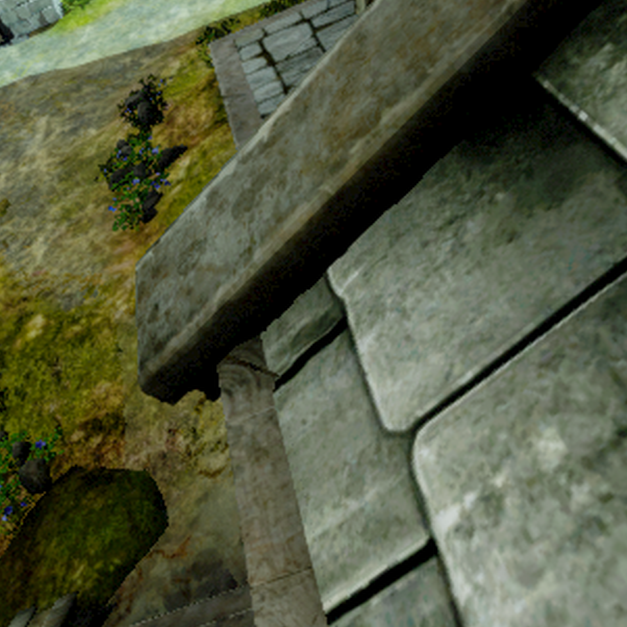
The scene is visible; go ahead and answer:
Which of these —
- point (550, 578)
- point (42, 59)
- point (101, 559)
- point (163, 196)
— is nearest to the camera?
point (550, 578)

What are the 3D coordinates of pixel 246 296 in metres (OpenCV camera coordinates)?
(-0.20, -0.06, 1.94)

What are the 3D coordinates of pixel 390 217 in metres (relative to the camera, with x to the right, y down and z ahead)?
(0.21, -0.28, 1.88)

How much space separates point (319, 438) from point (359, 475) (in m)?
0.17

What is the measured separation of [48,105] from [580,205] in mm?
17009

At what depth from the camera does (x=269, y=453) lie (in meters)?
1.88

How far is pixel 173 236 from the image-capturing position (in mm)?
2338

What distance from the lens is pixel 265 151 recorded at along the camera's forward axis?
2.09 metres

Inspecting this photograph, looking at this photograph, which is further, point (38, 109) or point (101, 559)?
point (38, 109)

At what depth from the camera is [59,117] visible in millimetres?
15390

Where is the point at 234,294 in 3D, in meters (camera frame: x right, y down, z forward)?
(-0.23, -0.07, 1.94)

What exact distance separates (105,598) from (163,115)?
939 cm

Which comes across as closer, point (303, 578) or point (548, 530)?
point (548, 530)

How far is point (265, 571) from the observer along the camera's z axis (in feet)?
5.55

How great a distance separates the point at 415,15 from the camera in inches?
69.6

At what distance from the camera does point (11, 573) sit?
305 inches

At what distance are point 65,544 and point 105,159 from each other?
319 inches

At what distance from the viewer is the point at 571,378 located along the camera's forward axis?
4.43ft

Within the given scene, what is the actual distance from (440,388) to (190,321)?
0.81m

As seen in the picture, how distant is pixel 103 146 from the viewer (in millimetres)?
13619

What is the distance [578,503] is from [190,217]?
1510mm

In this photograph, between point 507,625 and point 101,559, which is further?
point 101,559

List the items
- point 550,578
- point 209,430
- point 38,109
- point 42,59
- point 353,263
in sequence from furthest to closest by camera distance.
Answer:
1. point 42,59
2. point 38,109
3. point 209,430
4. point 353,263
5. point 550,578
